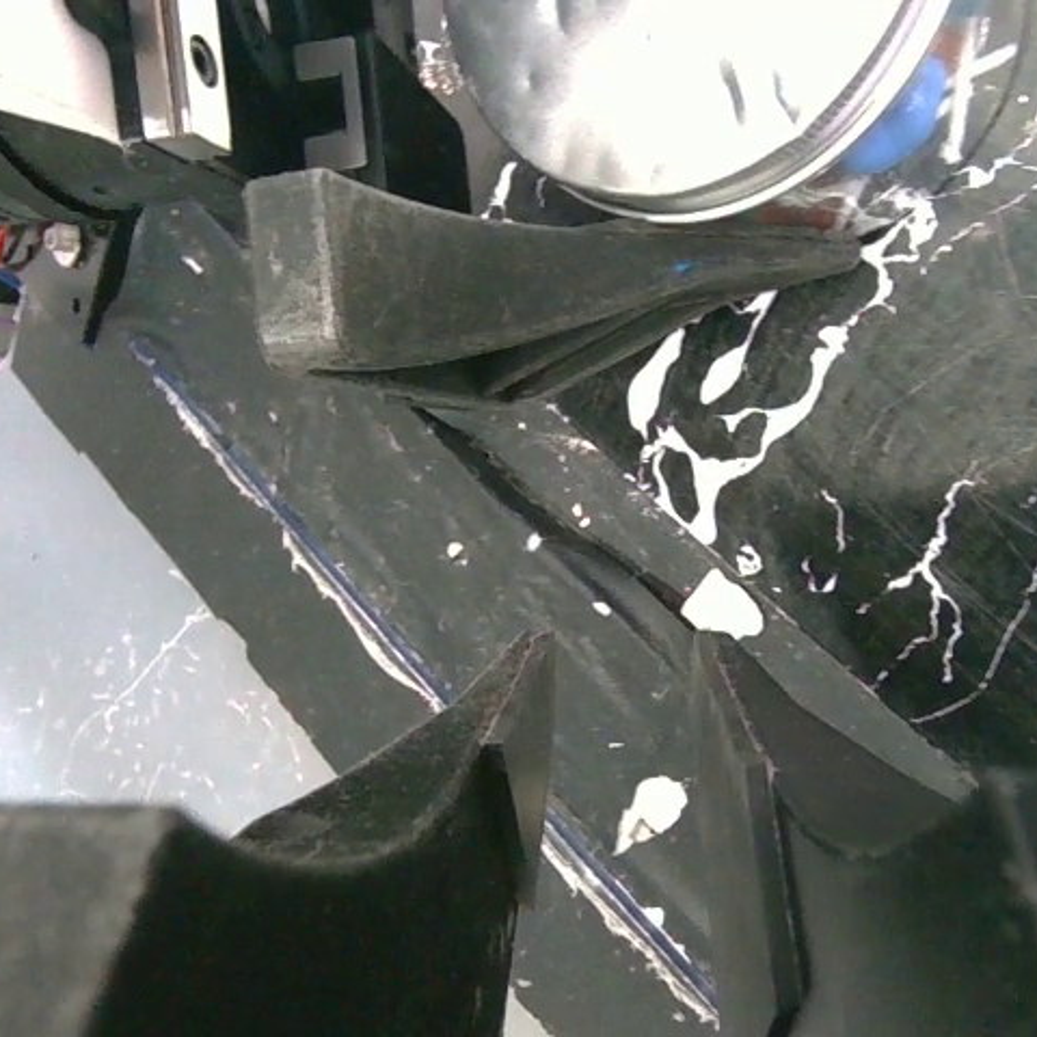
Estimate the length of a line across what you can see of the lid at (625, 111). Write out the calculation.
Actual span ≈ 6.3 cm
Opposite edges: (482, 111), (882, 111)
Apparent span = 882 − 482 = 400 px
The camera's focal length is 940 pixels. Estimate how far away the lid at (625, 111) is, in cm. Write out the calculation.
Depth = focal length × actual span / apparent span = 940 × 6.3 / 400 = 14.8 cm
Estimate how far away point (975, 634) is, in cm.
18.8
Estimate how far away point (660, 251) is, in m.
0.153
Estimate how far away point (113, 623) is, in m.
0.378
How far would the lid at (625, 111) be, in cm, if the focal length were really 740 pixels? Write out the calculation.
Depth = focal length × actual span / apparent span = 740 × 6.3 / 400 = 11.7 cm
